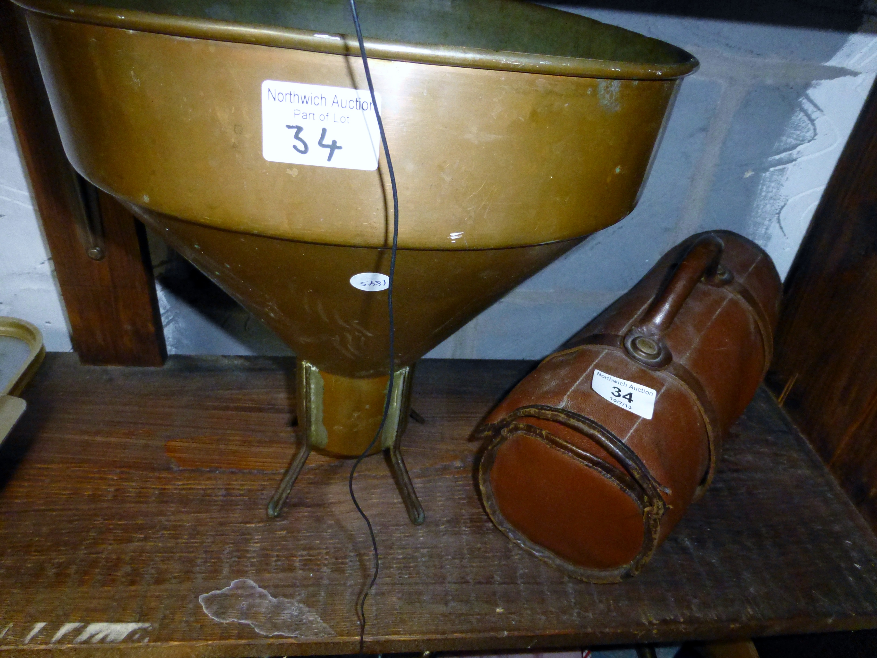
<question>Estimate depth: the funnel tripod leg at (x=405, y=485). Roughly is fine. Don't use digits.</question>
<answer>Seventy-three centimetres.</answer>
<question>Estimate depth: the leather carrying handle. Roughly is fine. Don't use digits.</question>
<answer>Seventy-two centimetres.</answer>
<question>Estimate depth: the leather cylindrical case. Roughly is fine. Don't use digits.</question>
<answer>Sixty-four centimetres.</answer>
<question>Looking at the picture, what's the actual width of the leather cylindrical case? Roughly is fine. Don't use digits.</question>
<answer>Eighteen centimetres.</answer>
